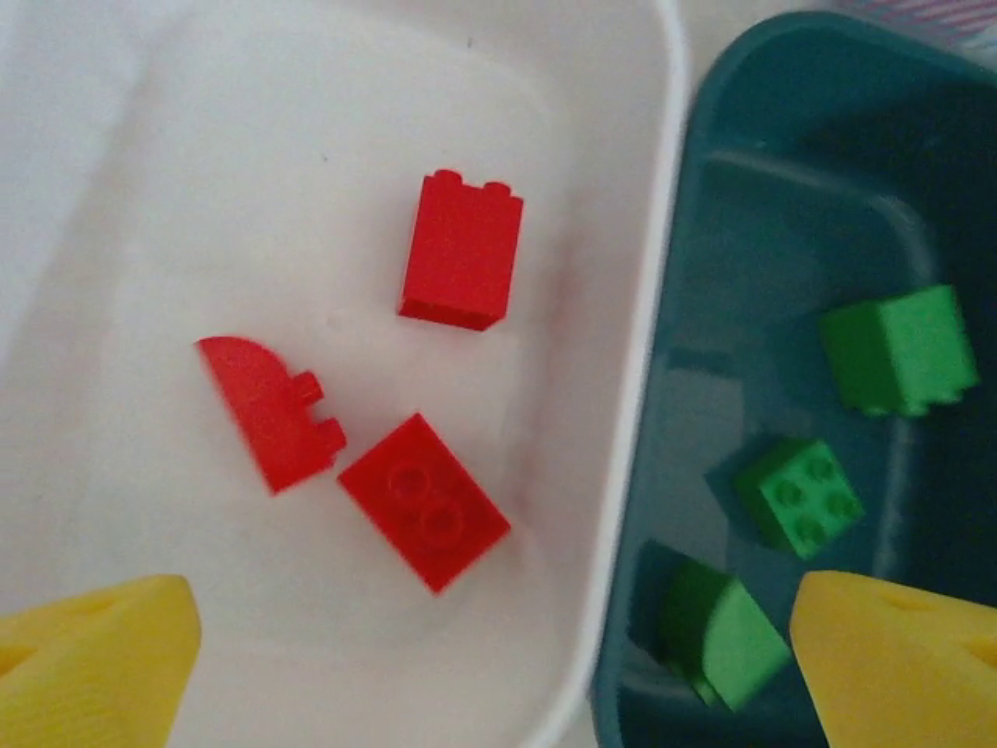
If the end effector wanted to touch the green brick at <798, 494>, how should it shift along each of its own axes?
right by 11.0 cm / down by 6.1 cm / forward by 10.8 cm

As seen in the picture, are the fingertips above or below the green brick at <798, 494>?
below

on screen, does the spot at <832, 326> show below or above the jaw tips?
above

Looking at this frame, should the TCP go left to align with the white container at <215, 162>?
yes

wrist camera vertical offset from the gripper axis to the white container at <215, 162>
up by 4.8 cm

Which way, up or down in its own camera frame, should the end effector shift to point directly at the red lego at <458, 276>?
up

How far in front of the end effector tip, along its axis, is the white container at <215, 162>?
approx. 14.0 cm

